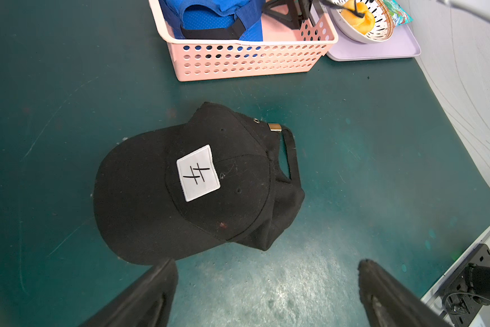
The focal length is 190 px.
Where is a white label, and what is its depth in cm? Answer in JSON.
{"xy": [197, 173], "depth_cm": 21.1}
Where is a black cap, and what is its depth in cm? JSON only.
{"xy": [152, 226], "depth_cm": 22.0}
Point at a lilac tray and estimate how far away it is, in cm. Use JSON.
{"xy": [401, 46], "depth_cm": 54.7}
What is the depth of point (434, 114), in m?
0.518
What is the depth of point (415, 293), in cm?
33.7
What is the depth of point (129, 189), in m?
0.227
